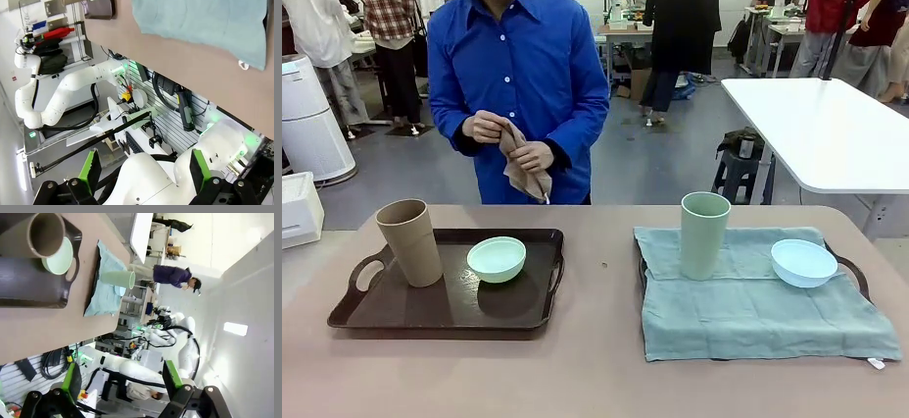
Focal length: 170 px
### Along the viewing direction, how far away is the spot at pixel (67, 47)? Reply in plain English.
380.6 centimetres.

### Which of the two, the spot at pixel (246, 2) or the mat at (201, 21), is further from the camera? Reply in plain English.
Farther: the mat at (201, 21)

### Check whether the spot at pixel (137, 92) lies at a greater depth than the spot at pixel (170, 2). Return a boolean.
True

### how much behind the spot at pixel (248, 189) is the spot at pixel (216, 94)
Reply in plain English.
My estimate is 29.9 centimetres.

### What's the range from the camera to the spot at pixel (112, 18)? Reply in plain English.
67.4 centimetres, roughly.

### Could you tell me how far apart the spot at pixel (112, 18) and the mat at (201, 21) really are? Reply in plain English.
Around 47.8 centimetres.

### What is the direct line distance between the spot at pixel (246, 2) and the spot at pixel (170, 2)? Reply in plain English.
My estimate is 20.1 centimetres.

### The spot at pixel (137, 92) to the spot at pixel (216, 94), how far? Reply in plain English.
Approximately 61.3 centimetres.

